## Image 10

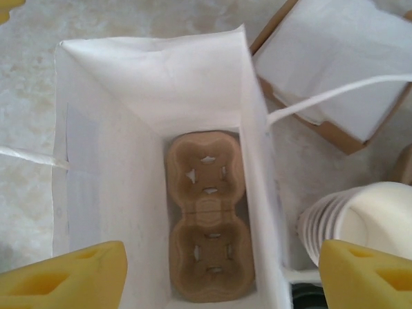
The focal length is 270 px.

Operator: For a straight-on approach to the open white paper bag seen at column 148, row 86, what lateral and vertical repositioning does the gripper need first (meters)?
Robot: Left by 0.059 metres, up by 0.023 metres
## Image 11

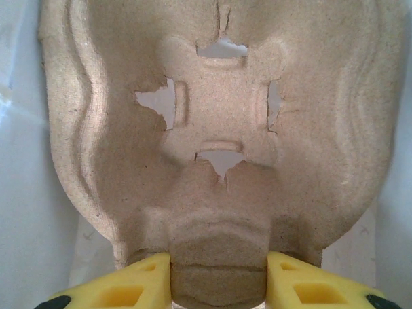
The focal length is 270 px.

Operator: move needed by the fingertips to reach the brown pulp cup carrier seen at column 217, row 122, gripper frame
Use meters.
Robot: Left by 0.000 metres, up by 0.043 metres, forward by 0.029 metres
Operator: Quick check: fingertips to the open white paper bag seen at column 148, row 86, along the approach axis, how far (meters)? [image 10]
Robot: 0.155 metres
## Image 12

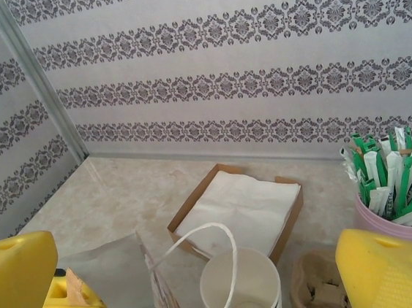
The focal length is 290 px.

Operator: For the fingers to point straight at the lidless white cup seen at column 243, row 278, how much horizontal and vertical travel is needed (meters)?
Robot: Right by 0.063 metres, down by 0.256 metres
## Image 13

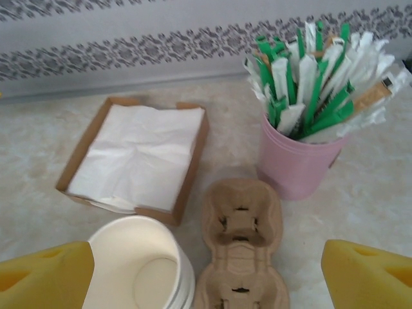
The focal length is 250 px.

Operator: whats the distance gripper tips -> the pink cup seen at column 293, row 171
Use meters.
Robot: 0.265 metres
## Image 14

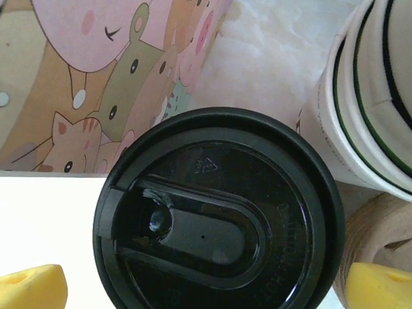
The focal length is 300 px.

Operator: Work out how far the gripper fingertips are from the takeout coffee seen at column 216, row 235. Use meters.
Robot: 0.015 metres
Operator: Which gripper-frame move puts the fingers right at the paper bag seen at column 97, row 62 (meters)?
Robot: Left by 0.029 metres, up by 0.062 metres, forward by 0.016 metres
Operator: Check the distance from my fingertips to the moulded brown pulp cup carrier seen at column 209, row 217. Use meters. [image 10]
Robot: 0.263 metres
